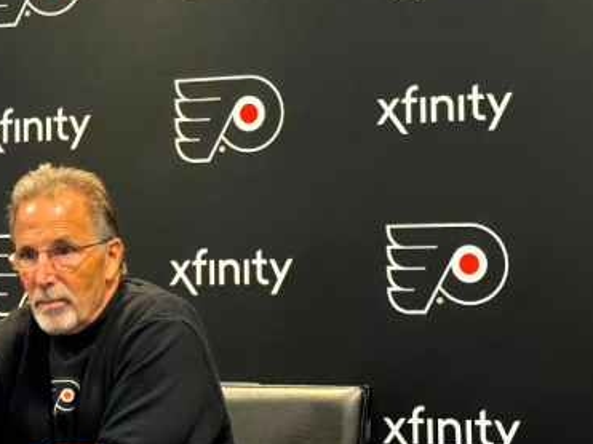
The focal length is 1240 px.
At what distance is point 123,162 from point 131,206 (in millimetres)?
127

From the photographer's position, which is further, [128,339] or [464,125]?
[464,125]

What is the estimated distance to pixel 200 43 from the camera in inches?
132

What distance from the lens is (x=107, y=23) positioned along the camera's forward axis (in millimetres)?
3458

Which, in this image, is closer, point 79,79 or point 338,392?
point 338,392

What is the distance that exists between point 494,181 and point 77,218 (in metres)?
1.03

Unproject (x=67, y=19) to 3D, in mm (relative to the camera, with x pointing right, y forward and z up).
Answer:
(-652, 3508, 577)

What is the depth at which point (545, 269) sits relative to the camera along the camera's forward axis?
9.81 feet

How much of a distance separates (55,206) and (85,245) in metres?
0.11

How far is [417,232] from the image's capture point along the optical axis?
3103 millimetres

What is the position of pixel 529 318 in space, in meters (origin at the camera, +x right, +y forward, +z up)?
(0.56, 3.00, -0.23)

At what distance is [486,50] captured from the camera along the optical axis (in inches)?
121

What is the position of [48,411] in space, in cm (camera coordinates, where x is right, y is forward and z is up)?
(-51, 257, -39)

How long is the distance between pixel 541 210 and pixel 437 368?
47 centimetres

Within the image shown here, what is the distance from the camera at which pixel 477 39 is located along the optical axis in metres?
3.07

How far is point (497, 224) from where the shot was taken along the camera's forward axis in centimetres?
303

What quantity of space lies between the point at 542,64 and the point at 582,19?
14 centimetres

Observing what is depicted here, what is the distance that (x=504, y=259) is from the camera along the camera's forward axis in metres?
3.03

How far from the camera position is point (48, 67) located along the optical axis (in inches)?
139

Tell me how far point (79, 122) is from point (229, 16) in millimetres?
531

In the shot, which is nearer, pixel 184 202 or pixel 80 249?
pixel 80 249
